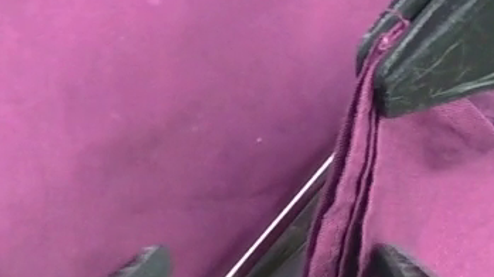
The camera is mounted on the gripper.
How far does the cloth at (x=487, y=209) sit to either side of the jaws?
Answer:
right by 0.093 meters
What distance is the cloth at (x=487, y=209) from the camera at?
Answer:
0.252 meters
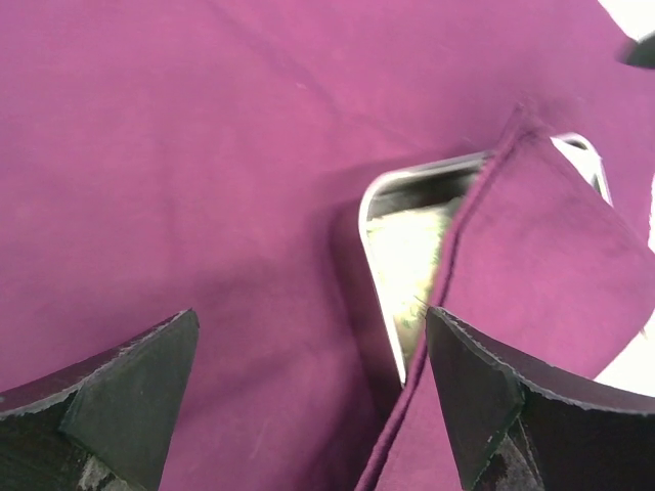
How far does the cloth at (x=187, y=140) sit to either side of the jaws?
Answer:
left by 0.064 meters
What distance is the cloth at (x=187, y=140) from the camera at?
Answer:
0.197 meters
